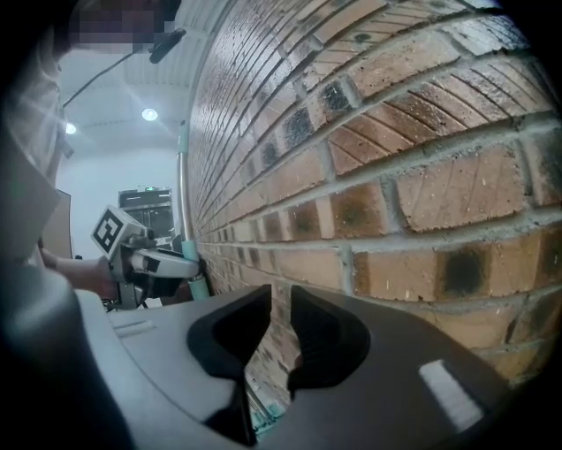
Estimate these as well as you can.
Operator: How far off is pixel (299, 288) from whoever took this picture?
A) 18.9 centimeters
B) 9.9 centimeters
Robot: B)
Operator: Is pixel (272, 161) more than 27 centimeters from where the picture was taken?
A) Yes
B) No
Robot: B)
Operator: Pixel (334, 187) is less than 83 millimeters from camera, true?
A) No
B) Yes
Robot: A)
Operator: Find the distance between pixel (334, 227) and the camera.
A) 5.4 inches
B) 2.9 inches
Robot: A)
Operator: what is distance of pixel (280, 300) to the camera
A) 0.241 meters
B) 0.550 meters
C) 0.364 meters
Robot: A)
